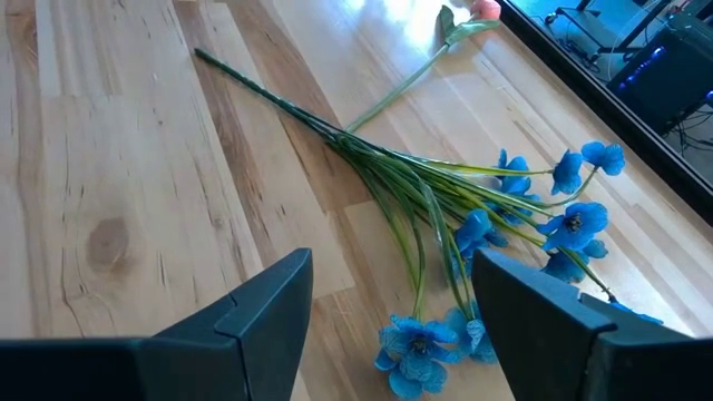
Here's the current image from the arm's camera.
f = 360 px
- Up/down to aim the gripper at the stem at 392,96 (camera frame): up
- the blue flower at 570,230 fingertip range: 0.13 m
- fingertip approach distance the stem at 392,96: 0.23 m
